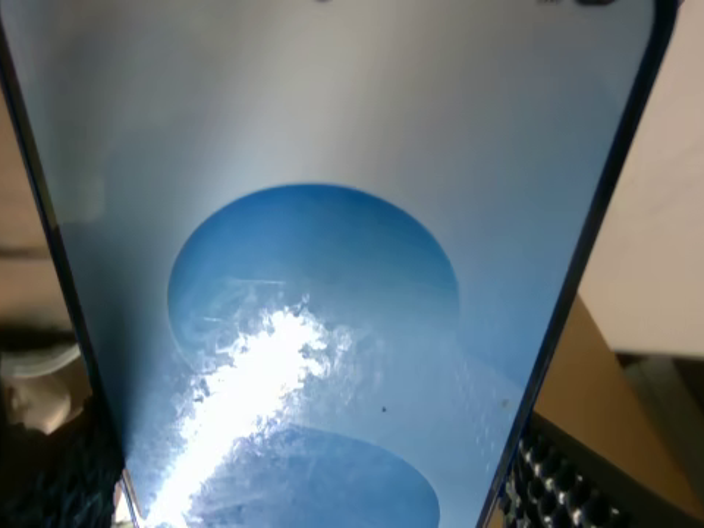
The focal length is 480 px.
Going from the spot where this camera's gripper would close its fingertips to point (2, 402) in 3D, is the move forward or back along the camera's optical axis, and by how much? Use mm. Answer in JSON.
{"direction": "forward", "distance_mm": 323}

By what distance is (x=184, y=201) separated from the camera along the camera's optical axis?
0.065 meters

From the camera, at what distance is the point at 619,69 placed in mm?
58

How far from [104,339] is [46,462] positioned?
20 millimetres

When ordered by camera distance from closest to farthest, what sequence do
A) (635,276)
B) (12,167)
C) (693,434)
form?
1. (12,167)
2. (635,276)
3. (693,434)

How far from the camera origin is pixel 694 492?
89.9 centimetres

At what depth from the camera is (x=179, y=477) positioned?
90 mm

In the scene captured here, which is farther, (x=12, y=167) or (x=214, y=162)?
(x=12, y=167)

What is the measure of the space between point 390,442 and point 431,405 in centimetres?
1.1

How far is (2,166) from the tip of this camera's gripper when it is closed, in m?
0.244

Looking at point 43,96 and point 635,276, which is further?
point 635,276

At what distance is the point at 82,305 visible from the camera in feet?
0.236

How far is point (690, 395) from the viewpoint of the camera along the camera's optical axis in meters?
0.958

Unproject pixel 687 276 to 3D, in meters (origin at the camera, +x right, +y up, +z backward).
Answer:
(0.428, -0.016, -0.643)

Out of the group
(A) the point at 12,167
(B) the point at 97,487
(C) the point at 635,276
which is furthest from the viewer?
(C) the point at 635,276

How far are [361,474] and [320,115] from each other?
66mm

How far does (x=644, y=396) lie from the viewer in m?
0.956

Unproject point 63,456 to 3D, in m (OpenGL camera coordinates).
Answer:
(-0.045, -0.030, -0.070)

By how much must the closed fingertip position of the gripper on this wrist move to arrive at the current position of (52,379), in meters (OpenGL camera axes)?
(-0.306, -0.087, -0.379)

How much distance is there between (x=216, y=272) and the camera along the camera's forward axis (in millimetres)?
70

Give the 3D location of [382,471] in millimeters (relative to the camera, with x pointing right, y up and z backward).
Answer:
(6, -39, -91)

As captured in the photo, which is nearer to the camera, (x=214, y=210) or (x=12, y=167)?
(x=214, y=210)

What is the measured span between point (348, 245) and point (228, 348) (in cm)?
2.7

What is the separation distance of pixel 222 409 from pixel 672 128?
0.609m

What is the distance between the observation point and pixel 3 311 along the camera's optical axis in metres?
0.424

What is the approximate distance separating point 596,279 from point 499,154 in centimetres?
90.5

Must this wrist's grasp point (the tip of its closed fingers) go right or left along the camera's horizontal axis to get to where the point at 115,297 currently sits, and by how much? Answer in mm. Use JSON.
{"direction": "left", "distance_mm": 28}
